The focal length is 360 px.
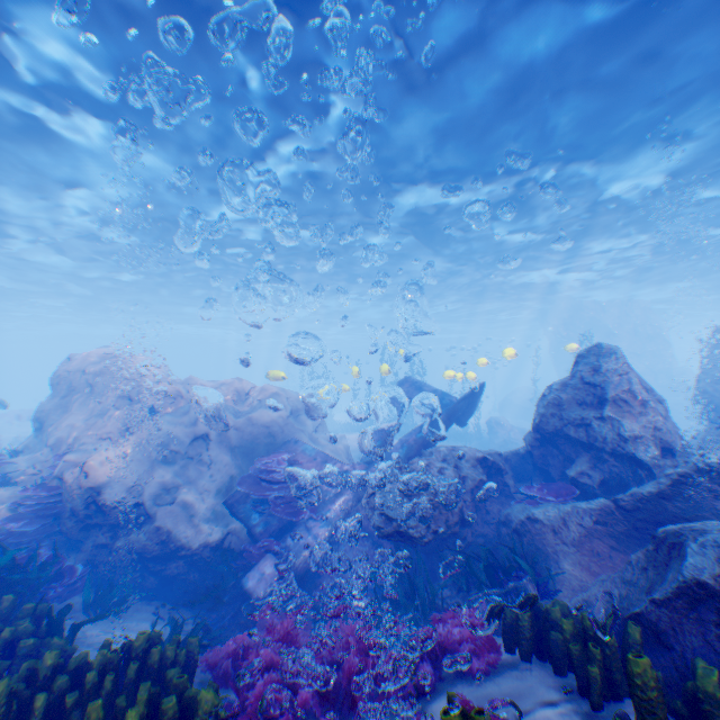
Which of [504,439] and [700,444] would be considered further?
[504,439]

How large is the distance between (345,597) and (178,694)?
469cm

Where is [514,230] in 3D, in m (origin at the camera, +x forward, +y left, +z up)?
(20.02, -8.60, 7.22)

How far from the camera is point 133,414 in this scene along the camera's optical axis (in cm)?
1192

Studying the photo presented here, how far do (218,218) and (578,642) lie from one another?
20607mm

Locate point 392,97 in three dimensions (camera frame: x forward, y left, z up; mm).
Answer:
(10727, -955, 7827)

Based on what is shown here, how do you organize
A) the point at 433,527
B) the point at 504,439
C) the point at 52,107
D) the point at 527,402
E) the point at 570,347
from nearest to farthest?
the point at 433,527
the point at 52,107
the point at 570,347
the point at 504,439
the point at 527,402

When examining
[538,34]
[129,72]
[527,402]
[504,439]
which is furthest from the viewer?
[527,402]

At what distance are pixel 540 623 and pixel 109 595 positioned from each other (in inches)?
316

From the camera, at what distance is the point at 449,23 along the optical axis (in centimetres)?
851

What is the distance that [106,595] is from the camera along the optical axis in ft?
23.6

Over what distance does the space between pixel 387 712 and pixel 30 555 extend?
7.36 m

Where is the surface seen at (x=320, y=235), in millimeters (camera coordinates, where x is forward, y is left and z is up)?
(20859, 2314, 7203)

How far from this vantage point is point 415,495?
7.02 meters

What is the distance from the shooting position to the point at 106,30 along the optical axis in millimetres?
8727

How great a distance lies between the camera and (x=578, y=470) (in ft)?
25.1

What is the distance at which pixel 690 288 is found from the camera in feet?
106

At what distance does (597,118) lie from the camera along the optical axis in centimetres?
1157

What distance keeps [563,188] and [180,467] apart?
18.2 m

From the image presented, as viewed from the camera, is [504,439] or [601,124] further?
[504,439]

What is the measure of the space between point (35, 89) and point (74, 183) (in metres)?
5.75

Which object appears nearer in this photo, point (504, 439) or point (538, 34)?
point (538, 34)

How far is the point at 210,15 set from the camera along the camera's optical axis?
8.34m
